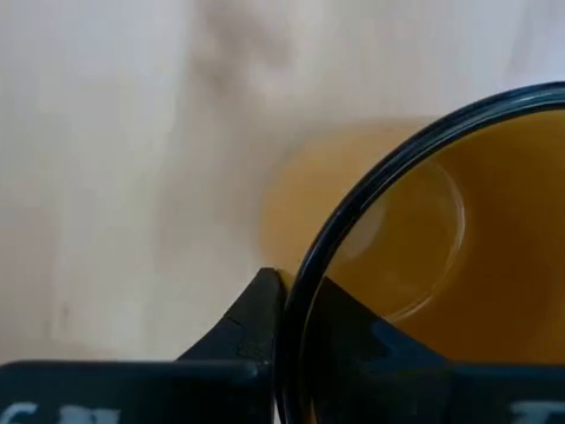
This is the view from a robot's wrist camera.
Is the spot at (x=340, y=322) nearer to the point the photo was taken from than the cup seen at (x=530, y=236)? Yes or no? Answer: Yes.
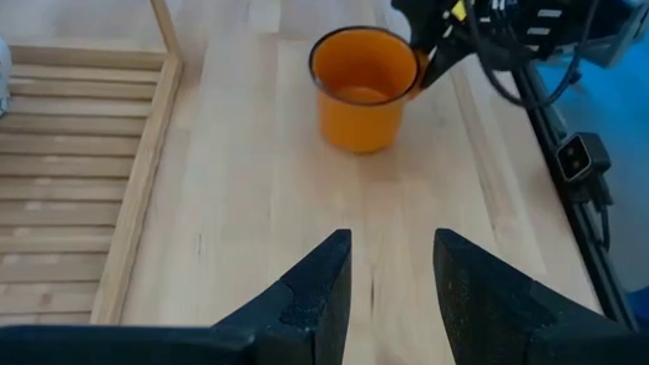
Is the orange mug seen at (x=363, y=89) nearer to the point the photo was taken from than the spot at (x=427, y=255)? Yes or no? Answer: No.
